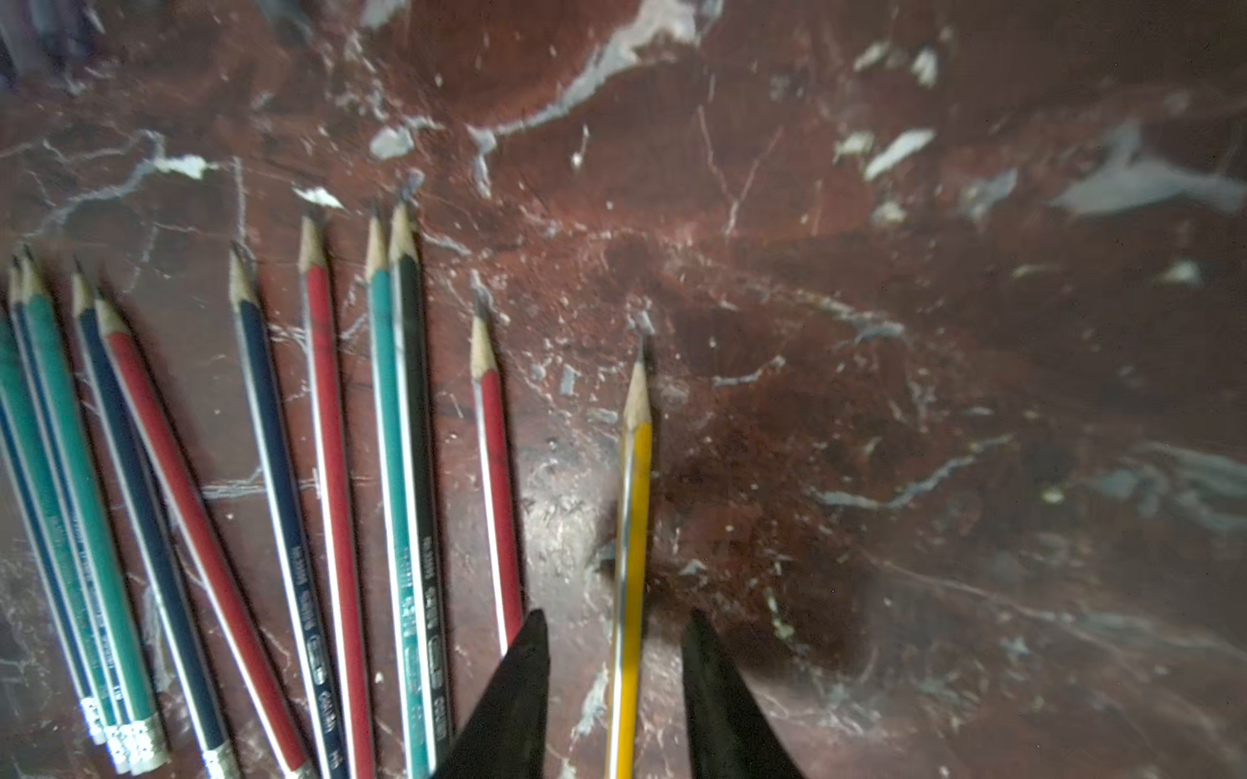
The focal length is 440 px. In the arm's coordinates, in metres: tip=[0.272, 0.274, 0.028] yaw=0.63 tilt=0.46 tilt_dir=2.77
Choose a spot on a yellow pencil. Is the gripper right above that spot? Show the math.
Yellow pencil: pixel (638, 431)
Where the gripper would land: (631, 595)
Offset right in the image ~ 0.002 m
Offset up in the image ~ 0.039 m
Image right, in the arm's axes = (cos(yaw), sin(yaw)) = (cos(0.63), sin(0.63)) = (0.808, 0.589)
Image up, in the arm's axes = (-sin(yaw), cos(yaw)) = (-0.589, 0.808)
Move = offset right * image right + offset up * image up = 0.002 * (0.808, 0.589) + 0.039 * (-0.589, 0.808) = (-0.021, 0.033) m
Goal = tip + move = (0.272, 0.274) + (-0.021, 0.033) = (0.251, 0.307) m
Distance to move = sqrt((-0.021)**2 + 0.033**2) = 0.039 m
Lined up (within 0.02 m)? 0.039 >= 0.02, so no
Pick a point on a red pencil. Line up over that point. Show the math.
Red pencil: pixel (317, 296)
Where the gripper would land: (631, 595)
Offset right in the image ~ -0.088 m
Offset up in the image ~ 0.071 m
Image right, in the arm's axes = (cos(yaw), sin(yaw)) = (cos(0.63), sin(0.63)) = (0.808, 0.589)
Image up, in the arm's axes = (-sin(yaw), cos(yaw)) = (-0.589, 0.808)
Move = offset right * image right + offset up * image up = -0.088 * (0.808, 0.589) + 0.071 * (-0.589, 0.808) = (-0.113, 0.006) m
Goal = tip + move = (0.272, 0.274) + (-0.113, 0.006) = (0.159, 0.280) m
Distance to move = sqrt((-0.113)**2 + 0.006**2) = 0.113 m
Lined up already (within 0.02 m)? 0.113 >= 0.02, so no
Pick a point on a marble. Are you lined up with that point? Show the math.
Marble: pixel (950, 380)
Where the gripper would land: (631, 595)
Offset right in the image ~ 0.065 m
Offset up in the image ~ 0.052 m
Image right, in the arm's axes = (cos(yaw), sin(yaw)) = (cos(0.63), sin(0.63)) = (0.808, 0.589)
Image up, in the arm's axes = (-sin(yaw), cos(yaw)) = (-0.589, 0.808)
Move = offset right * image right + offset up * image up = 0.065 * (0.808, 0.589) + 0.052 * (-0.589, 0.808) = (0.022, 0.080) m
Goal = tip + move = (0.272, 0.274) + (0.022, 0.080) = (0.294, 0.354) m
Distance to move = sqrt(0.022**2 + 0.080**2) = 0.083 m
Lined up (within 0.02 m)? 0.083 >= 0.02, so no
